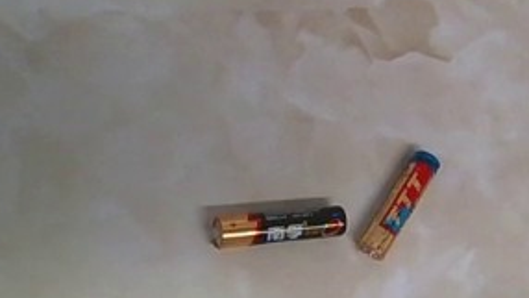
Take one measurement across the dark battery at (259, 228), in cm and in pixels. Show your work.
Real span: about 4.4 cm
Opposite edges: (212, 233), (347, 221)
Apparent span = sqrt((347 - 212)^2 + (233 - 221)^2) = 136 px
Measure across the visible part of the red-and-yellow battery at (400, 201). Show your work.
Real span: about 4.2 cm
Opposite edges: (368, 255), (430, 154)
Apparent span = sqrt((430 - 368)^2 + (255 - 154)^2) = 119 px
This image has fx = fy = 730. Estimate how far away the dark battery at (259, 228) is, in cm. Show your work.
Depth = focal length * real span / apparent span = 730 * 4.4 / 136 = 23.6 cm
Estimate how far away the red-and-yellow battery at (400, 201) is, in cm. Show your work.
Depth = focal length * real span / apparent span = 730 * 4.2 / 119 = 25.8 cm
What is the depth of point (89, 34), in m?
0.226
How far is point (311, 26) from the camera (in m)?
0.261
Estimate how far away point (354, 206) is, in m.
0.252
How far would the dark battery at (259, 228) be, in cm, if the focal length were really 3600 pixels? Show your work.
Depth = focal length * real span / apparent span = 3600 * 4.4 / 136 = 116.5 cm
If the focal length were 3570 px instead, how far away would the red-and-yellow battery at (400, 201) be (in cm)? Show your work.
Depth = focal length * real span / apparent span = 3570 * 4.2 / 119 = 126.0 cm
